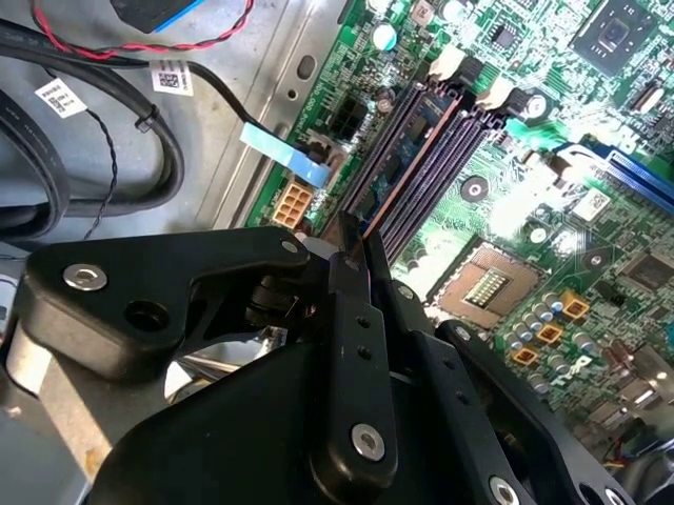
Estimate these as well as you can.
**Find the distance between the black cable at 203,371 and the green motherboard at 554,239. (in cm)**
19.3 cm

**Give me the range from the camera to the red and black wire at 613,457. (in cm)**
23.0 cm

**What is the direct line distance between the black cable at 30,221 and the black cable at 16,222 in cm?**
0.5 cm

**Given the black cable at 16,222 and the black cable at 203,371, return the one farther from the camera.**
the black cable at 203,371

